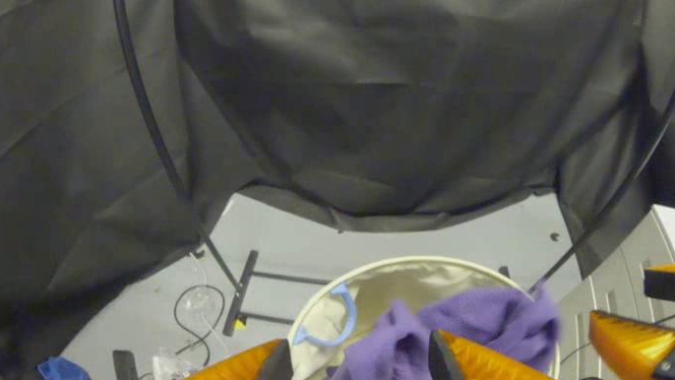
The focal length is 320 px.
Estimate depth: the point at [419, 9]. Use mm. 546 mm.
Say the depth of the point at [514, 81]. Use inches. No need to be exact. 24 in.
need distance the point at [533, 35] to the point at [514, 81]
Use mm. 136 mm.
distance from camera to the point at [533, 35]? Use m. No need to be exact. 0.51 m.
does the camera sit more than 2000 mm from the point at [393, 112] Nope.
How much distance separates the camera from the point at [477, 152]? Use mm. 777 mm.
